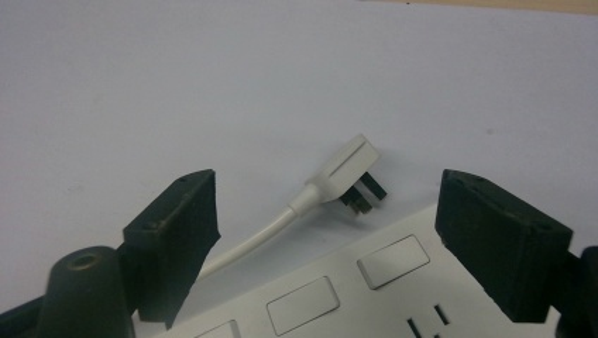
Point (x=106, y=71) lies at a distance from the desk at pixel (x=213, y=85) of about 11 cm.
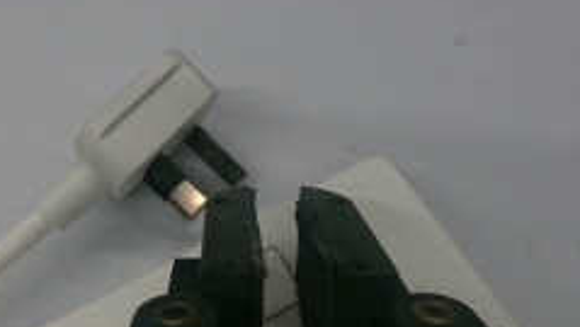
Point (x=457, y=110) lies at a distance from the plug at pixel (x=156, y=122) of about 9 cm.
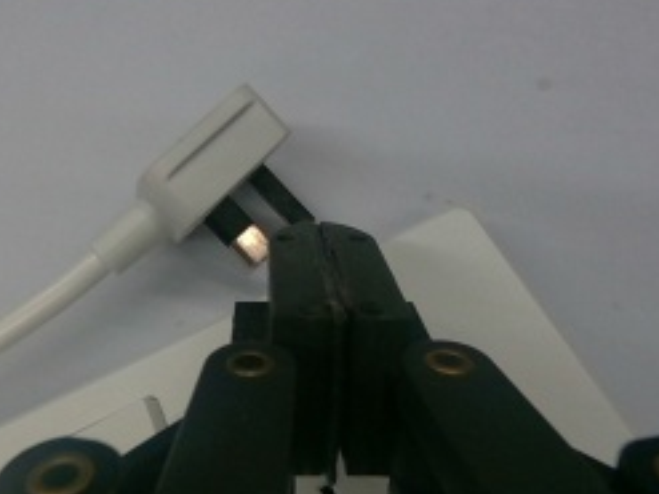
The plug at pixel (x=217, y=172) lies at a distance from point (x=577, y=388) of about 8 cm.
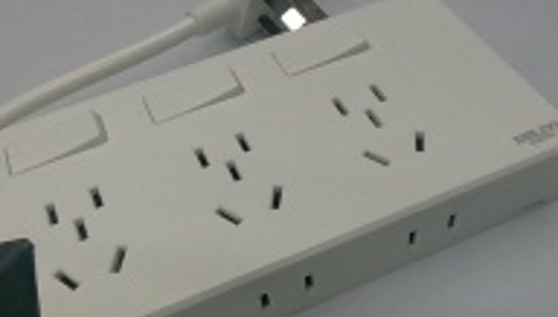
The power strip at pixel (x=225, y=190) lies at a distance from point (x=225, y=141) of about 2 cm.
